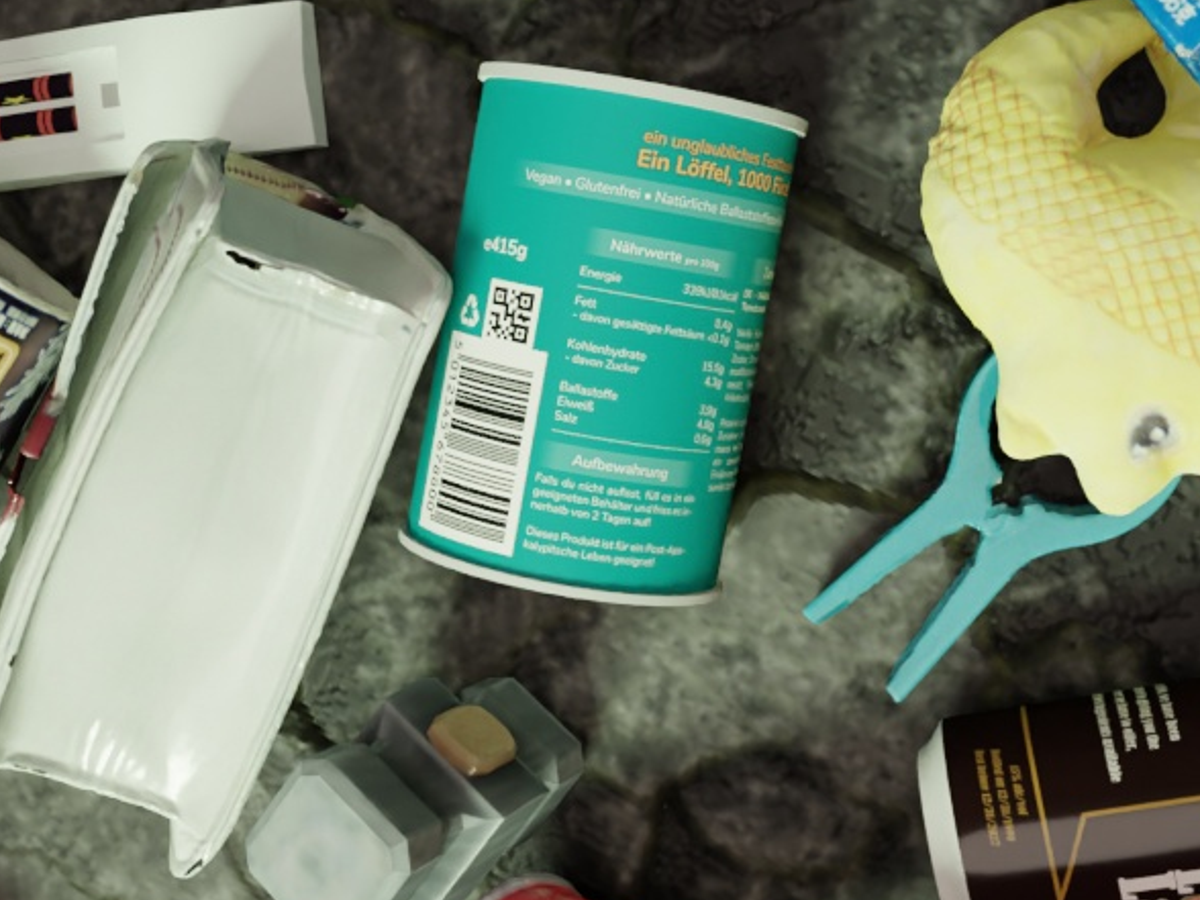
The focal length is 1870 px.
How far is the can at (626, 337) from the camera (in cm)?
56.5
